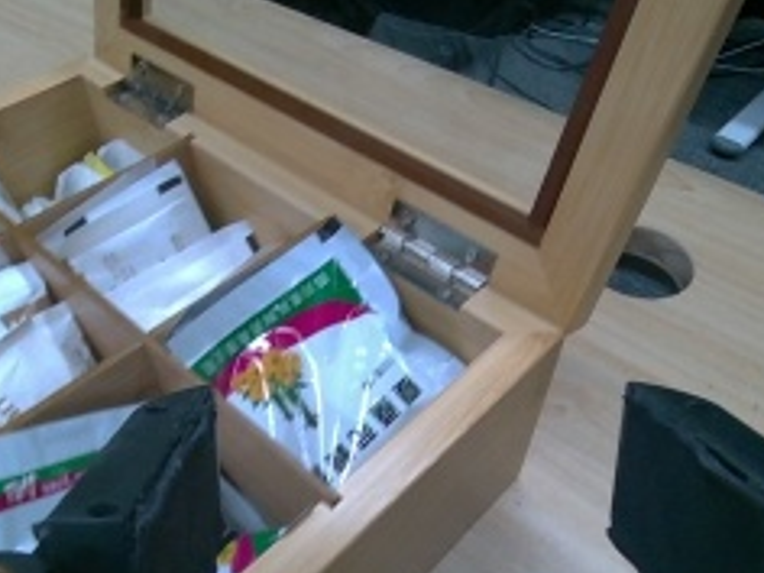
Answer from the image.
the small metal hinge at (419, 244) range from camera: 8.4 in
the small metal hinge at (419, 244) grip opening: 0.7 in
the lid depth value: 15.1 in
